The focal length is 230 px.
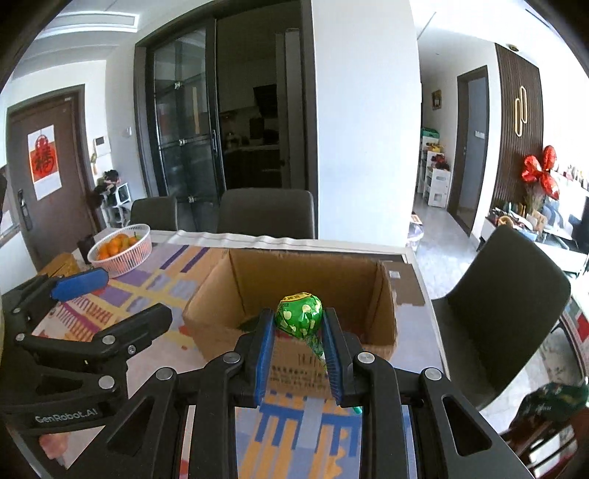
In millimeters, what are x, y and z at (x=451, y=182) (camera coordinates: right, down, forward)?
(2267, -1053, 2670)

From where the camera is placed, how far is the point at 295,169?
151.5cm

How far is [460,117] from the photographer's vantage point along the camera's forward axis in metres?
2.13

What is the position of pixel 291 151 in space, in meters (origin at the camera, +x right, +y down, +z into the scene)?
(-0.044, -0.710, 1.471)

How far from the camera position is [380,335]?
258mm

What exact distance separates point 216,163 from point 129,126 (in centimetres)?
102.9

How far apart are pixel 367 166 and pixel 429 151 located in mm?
2637

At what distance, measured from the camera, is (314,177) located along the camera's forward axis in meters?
1.31

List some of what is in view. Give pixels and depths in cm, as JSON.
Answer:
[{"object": "open cardboard box", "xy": [302, 284], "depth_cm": 34.5}, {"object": "green-wrapped lollipop", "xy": [300, 313], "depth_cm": 11.2}, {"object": "desk", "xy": [419, 335], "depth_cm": 35.5}]

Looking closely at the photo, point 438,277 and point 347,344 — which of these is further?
point 438,277

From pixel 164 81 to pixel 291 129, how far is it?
1213mm

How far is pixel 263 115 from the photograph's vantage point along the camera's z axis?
3.06 metres

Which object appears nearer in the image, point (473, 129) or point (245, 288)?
point (245, 288)

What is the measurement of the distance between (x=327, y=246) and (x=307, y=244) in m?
0.06

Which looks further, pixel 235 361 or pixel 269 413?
pixel 269 413

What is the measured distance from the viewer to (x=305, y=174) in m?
1.41

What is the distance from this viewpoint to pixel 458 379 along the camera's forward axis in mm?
449

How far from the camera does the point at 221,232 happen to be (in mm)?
834
